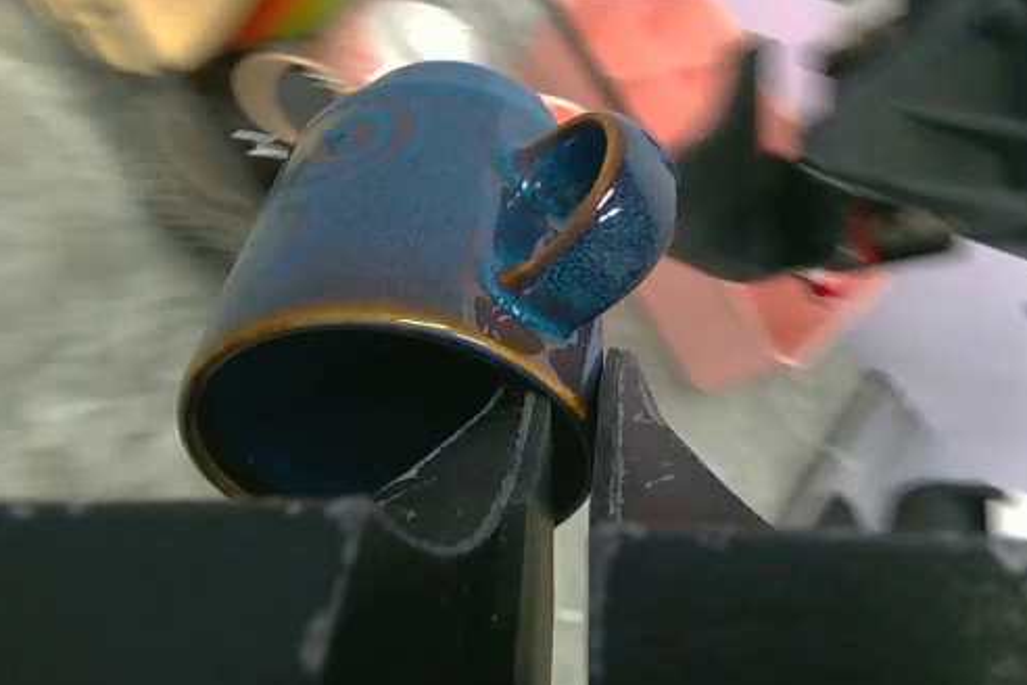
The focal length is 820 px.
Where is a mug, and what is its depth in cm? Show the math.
Pixel: (445, 243)
Opposite edges: (246, 244), (599, 360)
Apparent span = √((599 - 246)² + (360 - 244)²) = 372 px
Physical span ≈ 5.9 cm
Distance = focal length × physical span / apparent span = 820 × 5.9 / 372 = 13.0 cm
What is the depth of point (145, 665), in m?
0.030
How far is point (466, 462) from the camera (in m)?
0.090
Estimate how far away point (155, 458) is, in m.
0.341
